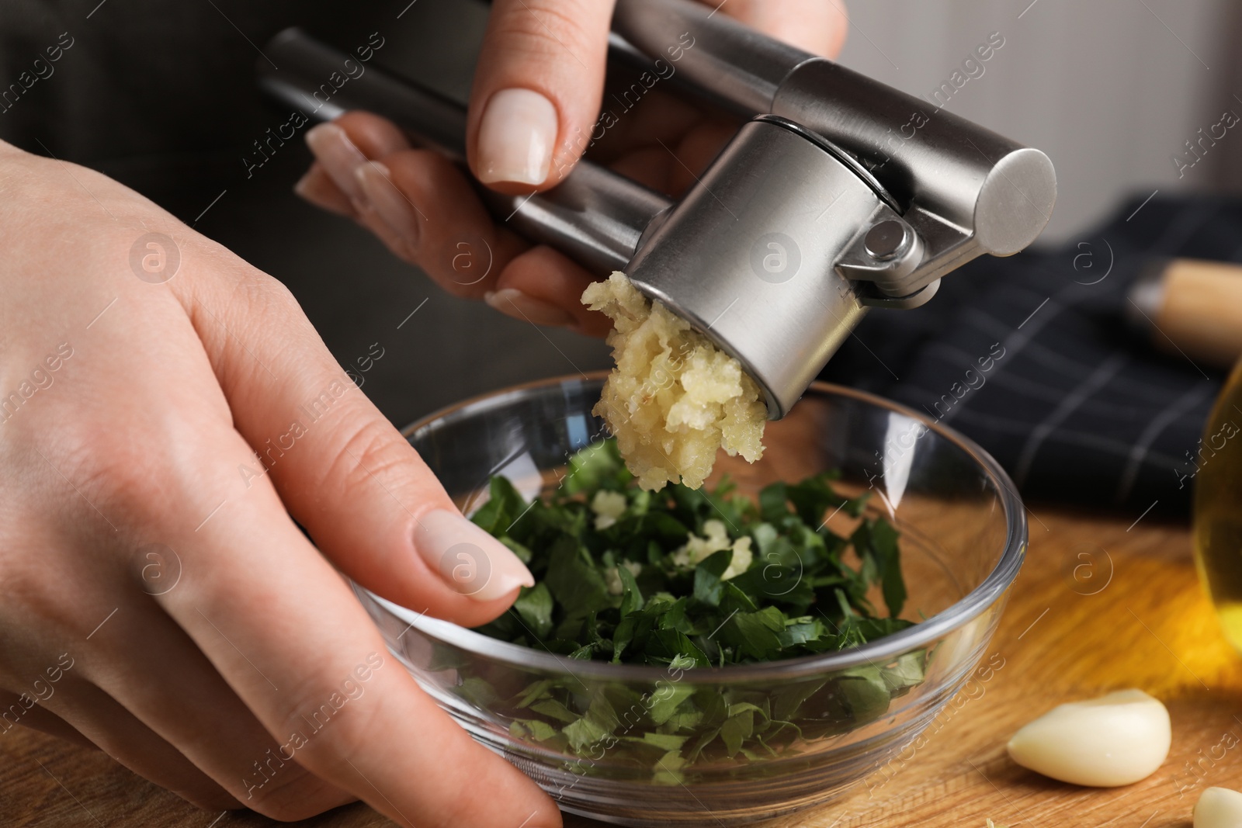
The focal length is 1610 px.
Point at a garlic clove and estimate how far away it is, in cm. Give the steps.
Pixel: (1097, 740)
Edges: (1009, 753), (1171, 730)
Apparent size = sqrt((1171 - 1009)^2 + (753 - 730)^2) = 164 px
Physical size: about 3.0 cm
Depth = focal length * physical size / apparent size = 1610 * 3.0 / 164 = 29.5 cm
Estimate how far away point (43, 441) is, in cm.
24.4
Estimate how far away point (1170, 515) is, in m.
0.41
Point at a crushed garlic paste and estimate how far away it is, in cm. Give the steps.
Pixel: (672, 391)
Edges: (602, 282), (714, 461)
Apparent size = sqrt((714 - 602)^2 + (461 - 282)^2) = 211 px
Physical size: about 3.6 cm
Depth = focal length * physical size / apparent size = 1610 * 3.6 / 211 = 27.5 cm
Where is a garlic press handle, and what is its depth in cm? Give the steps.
Pixel: (441, 126)
Edges: (266, 47), (639, 237)
Apparent size = sqrt((639 - 266)^2 + (237 - 47)^2) = 419 px
Physical size: about 9.0 cm
Depth = focal length * physical size / apparent size = 1610 * 9.0 / 419 = 34.6 cm
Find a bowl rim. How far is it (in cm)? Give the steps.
Pixel: (757, 670)
Edges: (359, 595), (1025, 555)
Apparent size = sqrt((1025 - 359)^2 + (595 - 555)^2) = 667 px
Physical size: about 10.8 cm
Depth = focal length * physical size / apparent size = 1610 * 10.8 / 667 = 26.1 cm
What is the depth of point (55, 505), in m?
0.25
